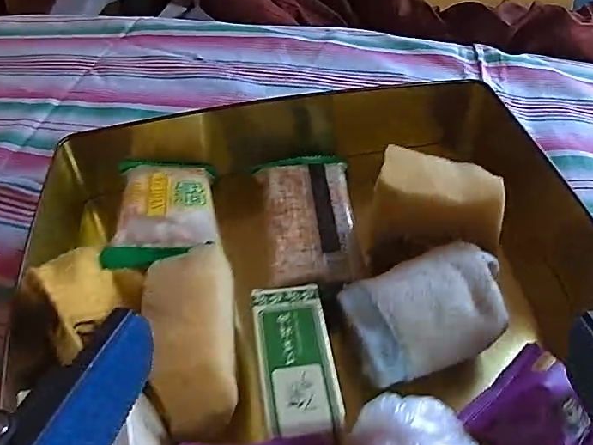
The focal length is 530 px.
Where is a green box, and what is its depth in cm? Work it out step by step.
Pixel: (297, 364)
Opposite edges: (259, 366), (333, 356)
Apparent size = √((333 − 259)² + (366 − 356)²) = 75 px
Real size ≈ 3.0 cm
Depth = focal length × real size ÷ apparent size = 530 × 3.0 ÷ 75 = 21.2 cm
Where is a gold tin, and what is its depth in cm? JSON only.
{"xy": [576, 214], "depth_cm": 25.3}
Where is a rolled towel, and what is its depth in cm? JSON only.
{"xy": [421, 321], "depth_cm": 21.0}
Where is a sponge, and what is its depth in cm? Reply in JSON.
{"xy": [438, 192], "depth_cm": 24.9}
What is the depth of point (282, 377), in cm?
19.5
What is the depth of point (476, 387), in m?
0.230
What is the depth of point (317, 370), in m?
0.198
